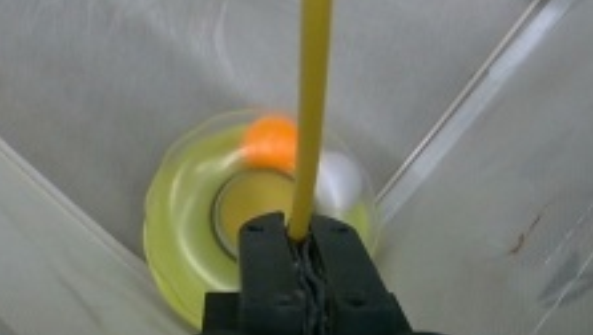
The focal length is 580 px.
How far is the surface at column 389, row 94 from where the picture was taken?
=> 11.3 in.
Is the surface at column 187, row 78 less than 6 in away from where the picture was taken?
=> No.
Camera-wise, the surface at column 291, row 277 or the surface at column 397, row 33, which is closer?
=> The surface at column 291, row 277.
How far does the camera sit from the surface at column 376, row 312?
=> 3.2 in.
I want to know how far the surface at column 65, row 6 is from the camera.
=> 10.9 in.
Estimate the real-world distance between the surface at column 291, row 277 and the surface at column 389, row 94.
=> 8.2 in.
